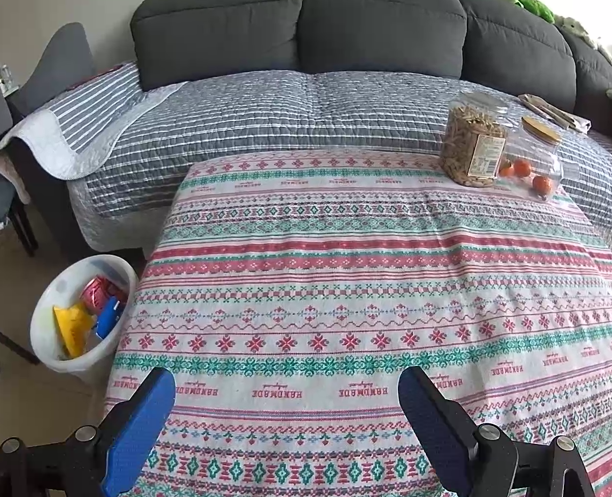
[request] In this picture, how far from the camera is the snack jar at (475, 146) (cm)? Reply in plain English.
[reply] It's about 39.1 centimetres away.
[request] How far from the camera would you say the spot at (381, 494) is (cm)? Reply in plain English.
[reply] Roughly 16.0 centimetres from the viewpoint.
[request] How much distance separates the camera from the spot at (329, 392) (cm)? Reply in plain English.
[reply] I'd say 22.6 centimetres.
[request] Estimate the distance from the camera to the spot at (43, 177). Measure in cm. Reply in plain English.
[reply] Approximately 52.2 centimetres.
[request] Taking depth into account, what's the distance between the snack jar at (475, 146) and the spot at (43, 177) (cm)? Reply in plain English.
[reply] That's roughly 90.0 centimetres.
